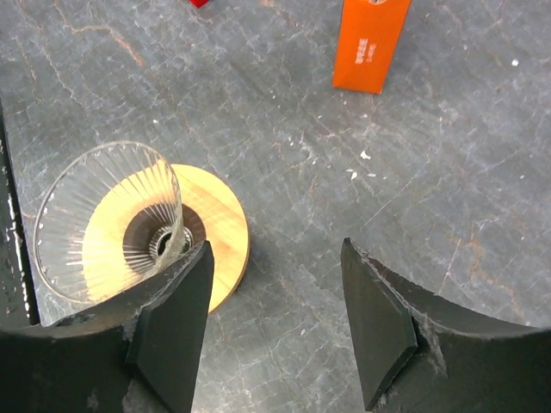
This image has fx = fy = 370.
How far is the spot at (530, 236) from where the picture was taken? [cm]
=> approximately 34.3cm
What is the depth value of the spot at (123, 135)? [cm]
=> approximately 40.6cm
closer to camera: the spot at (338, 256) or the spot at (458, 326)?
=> the spot at (458, 326)
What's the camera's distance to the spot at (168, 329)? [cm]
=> approximately 9.0cm
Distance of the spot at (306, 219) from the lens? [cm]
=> approximately 36.2cm
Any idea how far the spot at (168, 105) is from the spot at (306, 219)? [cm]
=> approximately 20.1cm
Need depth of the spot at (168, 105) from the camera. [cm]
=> approximately 41.3cm
